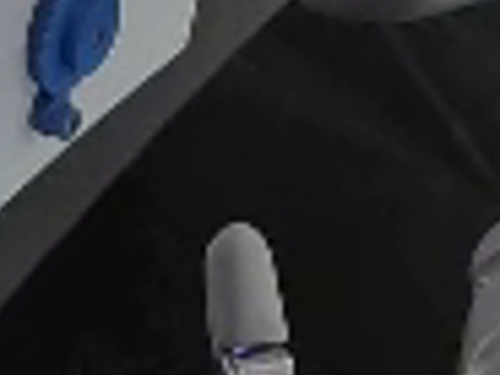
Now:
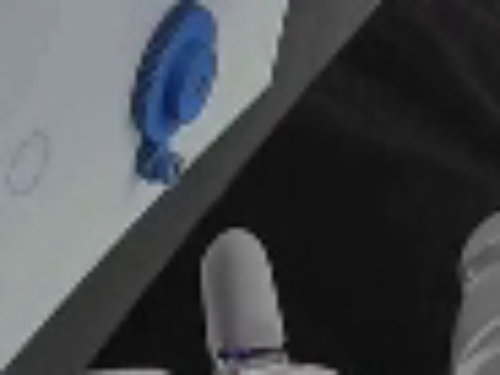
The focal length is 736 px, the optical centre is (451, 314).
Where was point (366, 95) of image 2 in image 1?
[300, 74]
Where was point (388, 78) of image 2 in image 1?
[323, 58]
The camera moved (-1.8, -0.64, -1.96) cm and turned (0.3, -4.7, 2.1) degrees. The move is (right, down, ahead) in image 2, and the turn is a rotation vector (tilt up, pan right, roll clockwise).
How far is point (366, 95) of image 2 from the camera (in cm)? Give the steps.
Match in image 1: (300, 74)
Lens distortion: too large to triangulate
Estimated depth ~ 108.4 cm
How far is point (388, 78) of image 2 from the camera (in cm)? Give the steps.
Match in image 1: (323, 58)
Lens distortion: too large to triangulate
Estimated depth ~ 112.4 cm
